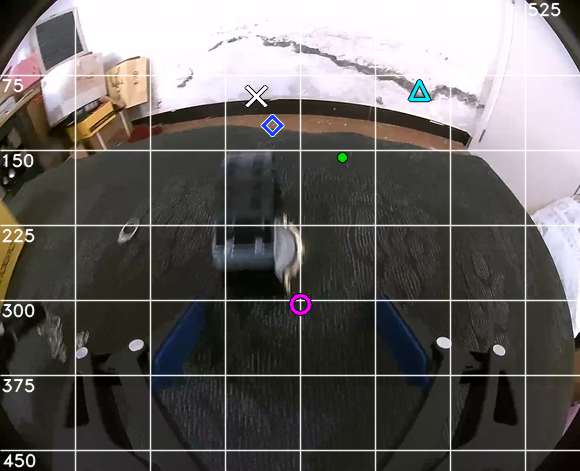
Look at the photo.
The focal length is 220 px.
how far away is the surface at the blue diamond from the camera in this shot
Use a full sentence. In camera coordinates, the surface at the blue diamond has a depth of 44.9 inches.
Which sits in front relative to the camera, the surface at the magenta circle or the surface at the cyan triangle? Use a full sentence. Comparing the surface at the magenta circle and the surface at the cyan triangle, the smaller distance from the camera belongs to the surface at the magenta circle.
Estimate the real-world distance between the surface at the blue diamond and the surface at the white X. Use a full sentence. A straight line from the surface at the blue diamond to the surface at the white X would be 10.0 inches long.
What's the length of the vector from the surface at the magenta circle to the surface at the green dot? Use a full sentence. The straight-line distance between the surface at the magenta circle and the surface at the green dot is 5.7 inches.
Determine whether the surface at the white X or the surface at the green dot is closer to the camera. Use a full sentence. In the comparison between the surface at the white X and the surface at the green dot, the closer to the camera is the surface at the green dot.
